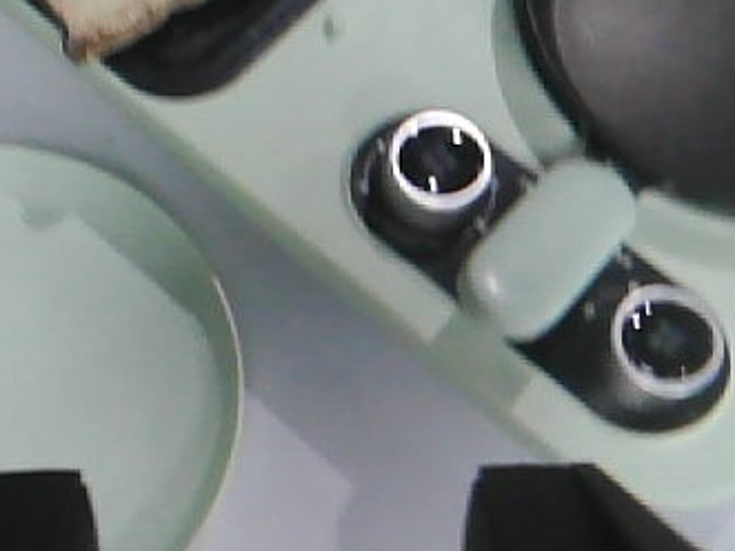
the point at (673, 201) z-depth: 36 centimetres
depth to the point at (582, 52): 37 centimetres
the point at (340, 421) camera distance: 39 centimetres
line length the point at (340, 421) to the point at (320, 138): 10 centimetres
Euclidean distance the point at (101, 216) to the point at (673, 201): 19 centimetres
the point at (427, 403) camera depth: 39 centimetres
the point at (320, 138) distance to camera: 35 centimetres
